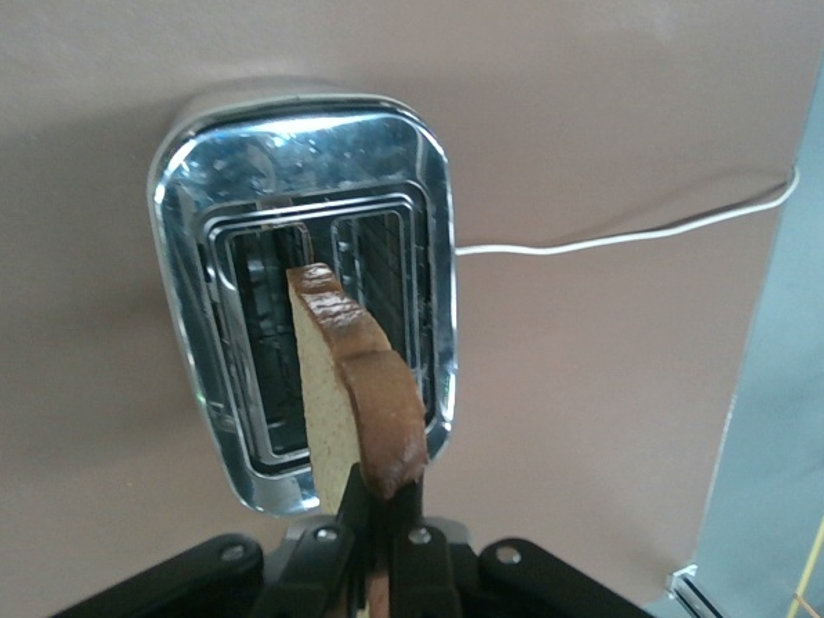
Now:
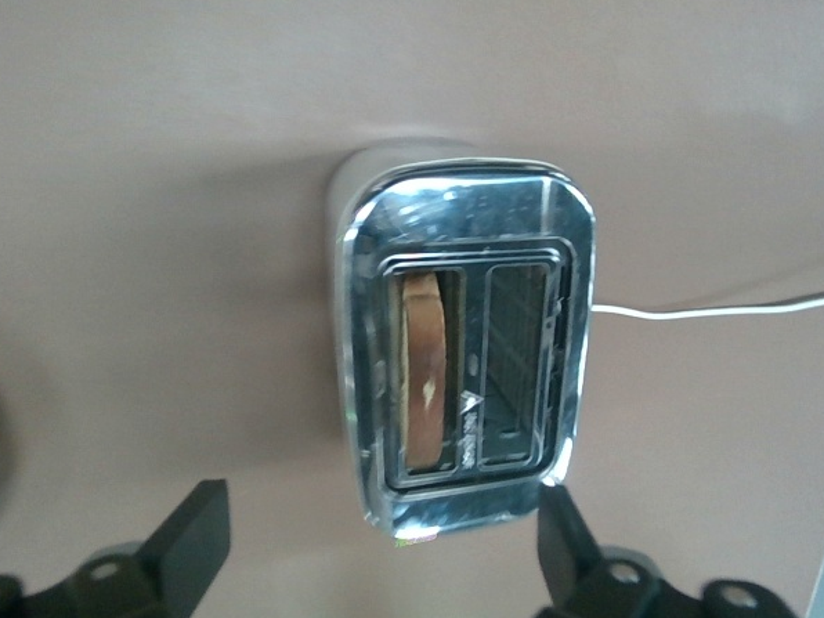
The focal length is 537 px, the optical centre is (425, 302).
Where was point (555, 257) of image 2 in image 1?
[406, 203]
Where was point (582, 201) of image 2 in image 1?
[429, 138]
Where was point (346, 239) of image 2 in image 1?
[156, 202]
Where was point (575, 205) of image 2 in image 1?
[422, 143]
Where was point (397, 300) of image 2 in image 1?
[233, 267]
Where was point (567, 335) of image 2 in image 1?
[432, 285]
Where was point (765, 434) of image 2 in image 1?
[659, 354]
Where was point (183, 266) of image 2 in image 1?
[3, 246]
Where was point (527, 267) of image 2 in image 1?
[382, 216]
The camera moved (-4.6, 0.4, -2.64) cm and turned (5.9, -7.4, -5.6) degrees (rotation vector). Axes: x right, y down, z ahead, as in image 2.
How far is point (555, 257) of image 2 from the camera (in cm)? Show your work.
In image 1: (406, 203)
Lens distortion: small
Corrected for the turn = (406, 203) rotated by (-5.9, 7.4, 5.6) degrees = (482, 261)
Shift in x = 482 - 555 = -73 px
Pixels from centre = 482 - 425 = 57 px
Depth = (focal length × move right - pixels from centre × move ahead) / shift = (537 × (-4.6) - 57 × (-2.64)) / (-73) = (-2470.2 - (-150.48)) / (-73) = -2319.72 / (-73) = 31.8 cm
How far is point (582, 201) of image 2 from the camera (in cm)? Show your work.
In image 1: (429, 138)
Lens distortion: small
Corrected for the turn = (429, 138) rotated by (-5.9, 7.4, 5.6) degrees = (511, 200)
Shift in x = 511 - 582 = -71 px
Pixels from centre = 511 - 425 = 86 px
Depth = (focal length × move right - pixels from centre × move ahead) / shift = (537 × (-4.6) - 86 × (-2.64)) / (-71) = (-2470.2 - (-227.04)) / (-71) = -2243.16 / (-71) = 31.6 cm
